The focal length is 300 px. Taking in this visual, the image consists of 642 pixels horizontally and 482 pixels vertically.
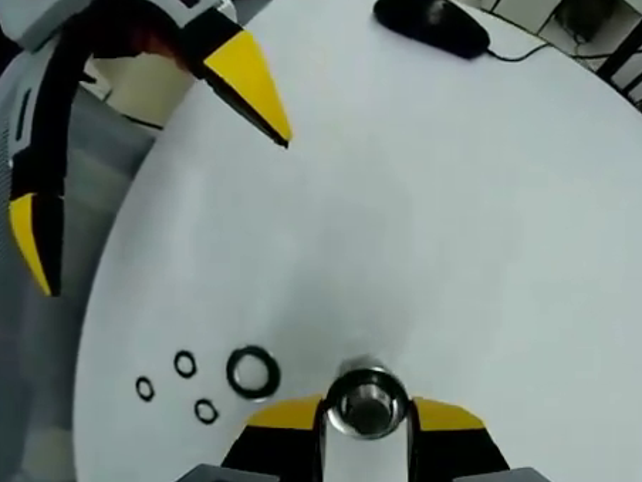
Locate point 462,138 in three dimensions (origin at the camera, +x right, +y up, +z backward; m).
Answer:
(0.100, 0.077, -0.193)

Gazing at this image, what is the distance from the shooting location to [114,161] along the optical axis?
21.1 centimetres

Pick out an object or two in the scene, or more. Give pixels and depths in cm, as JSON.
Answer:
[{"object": "dark mouse", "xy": [429, 22], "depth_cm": 20.2}, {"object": "held washer", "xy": [364, 378], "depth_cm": 11.5}]

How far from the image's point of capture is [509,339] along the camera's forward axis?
15.8 cm

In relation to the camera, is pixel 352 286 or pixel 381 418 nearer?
pixel 381 418

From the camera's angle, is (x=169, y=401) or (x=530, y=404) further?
(x=169, y=401)

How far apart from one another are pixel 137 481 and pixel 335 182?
0.961 feet

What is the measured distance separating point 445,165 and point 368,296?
0.10 metres

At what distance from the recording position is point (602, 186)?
17.3cm

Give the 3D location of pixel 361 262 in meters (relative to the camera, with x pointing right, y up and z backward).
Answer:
(0.024, -0.013, -0.180)

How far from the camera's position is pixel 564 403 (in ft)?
0.46

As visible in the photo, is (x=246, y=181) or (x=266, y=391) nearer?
(x=266, y=391)

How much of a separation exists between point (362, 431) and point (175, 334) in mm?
141

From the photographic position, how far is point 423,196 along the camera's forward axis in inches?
7.31

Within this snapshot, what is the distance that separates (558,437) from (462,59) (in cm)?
32.3

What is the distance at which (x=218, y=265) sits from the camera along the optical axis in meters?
0.19

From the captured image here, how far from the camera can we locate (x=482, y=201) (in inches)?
7.13

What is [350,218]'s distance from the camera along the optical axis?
187mm
